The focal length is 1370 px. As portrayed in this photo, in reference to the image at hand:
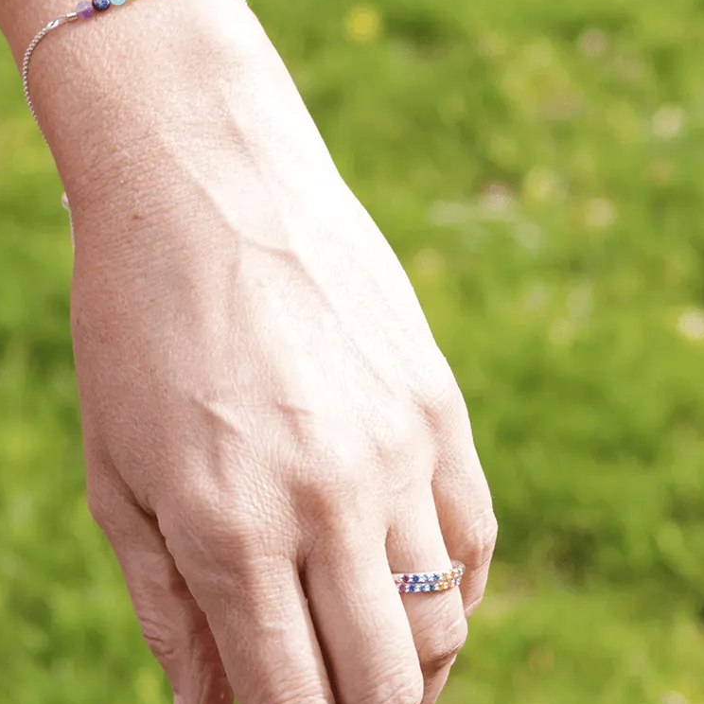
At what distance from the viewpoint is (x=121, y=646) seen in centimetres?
248

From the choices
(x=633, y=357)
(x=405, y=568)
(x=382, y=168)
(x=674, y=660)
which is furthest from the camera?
(x=382, y=168)

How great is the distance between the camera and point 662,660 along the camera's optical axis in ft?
8.16

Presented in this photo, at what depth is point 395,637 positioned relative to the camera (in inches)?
45.1

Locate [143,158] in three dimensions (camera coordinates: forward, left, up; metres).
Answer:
(1.22, 0.19, 0.17)

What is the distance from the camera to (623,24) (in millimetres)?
3851

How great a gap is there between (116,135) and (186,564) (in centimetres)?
39

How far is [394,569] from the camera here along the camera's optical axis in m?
1.18

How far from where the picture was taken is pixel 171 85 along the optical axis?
1.23m

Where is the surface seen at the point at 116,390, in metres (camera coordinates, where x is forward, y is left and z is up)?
(1.21, 0.21, -0.03)

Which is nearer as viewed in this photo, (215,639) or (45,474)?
(215,639)

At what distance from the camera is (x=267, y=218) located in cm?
119

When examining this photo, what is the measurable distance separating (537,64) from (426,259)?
0.80 metres

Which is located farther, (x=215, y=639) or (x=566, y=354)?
(x=566, y=354)

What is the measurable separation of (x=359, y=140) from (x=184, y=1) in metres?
2.28

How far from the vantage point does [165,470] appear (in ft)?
3.80

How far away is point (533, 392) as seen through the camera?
115 inches

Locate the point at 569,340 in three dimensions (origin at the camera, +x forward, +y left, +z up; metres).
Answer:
(2.99, -0.47, 0.03)

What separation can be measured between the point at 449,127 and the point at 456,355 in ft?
2.84

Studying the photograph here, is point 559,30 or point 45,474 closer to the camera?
point 45,474

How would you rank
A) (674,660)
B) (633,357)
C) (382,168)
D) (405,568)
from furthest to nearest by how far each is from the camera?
(382,168)
(633,357)
(674,660)
(405,568)

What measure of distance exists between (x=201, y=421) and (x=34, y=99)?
0.40 metres

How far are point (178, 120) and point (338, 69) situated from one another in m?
2.52
